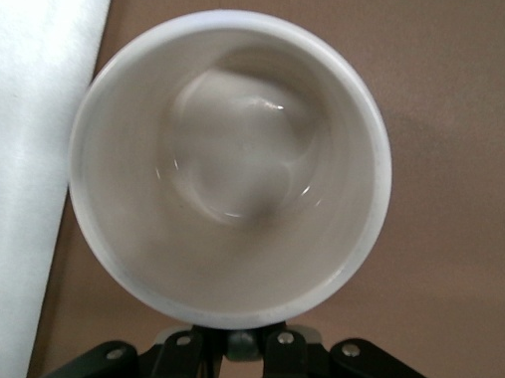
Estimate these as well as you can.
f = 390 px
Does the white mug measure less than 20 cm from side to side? Yes
